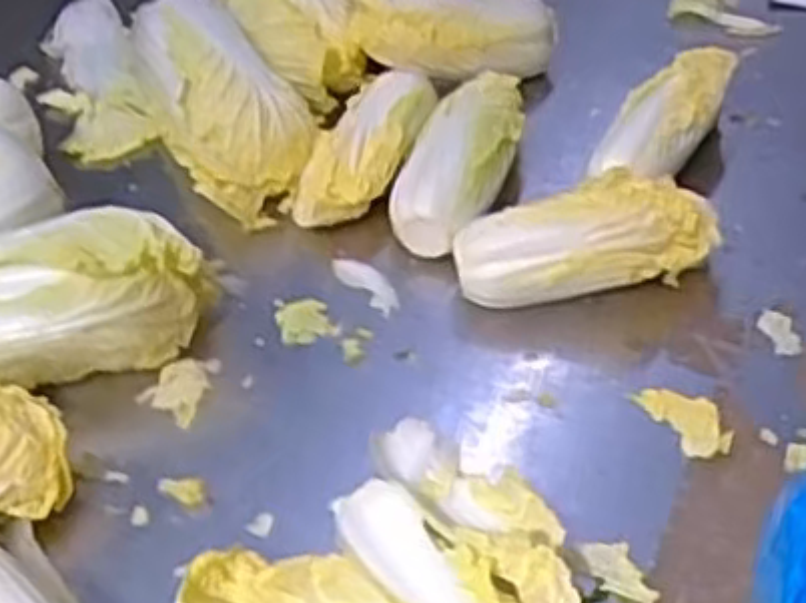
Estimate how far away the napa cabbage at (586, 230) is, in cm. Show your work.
Edge pixels: (451, 254), (716, 218)
Physical size ≈ 14.1 cm
Apparent size = √((716 - 451)² + (254 - 218)²) = 267 px
Focal length ≈ 1210 px
Distance = focal length · physical size / apparent size = 1210 · 14.1 / 267 = 63.9 cm
